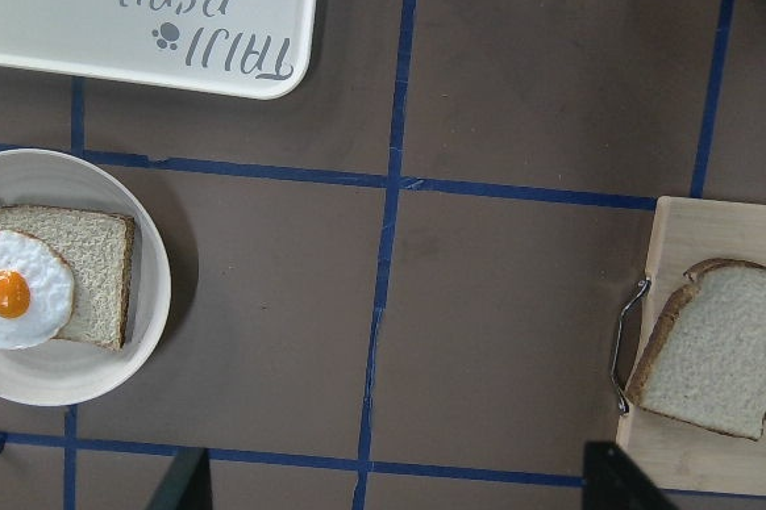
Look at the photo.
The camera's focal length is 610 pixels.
### If a tag for the gripper must sit beside it facing away from the dark brown crust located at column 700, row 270, should it go on the gripper's left or right side?
left

### Pulling the dark brown crust toward the side edge of the photo it's closest to: right or left?
right

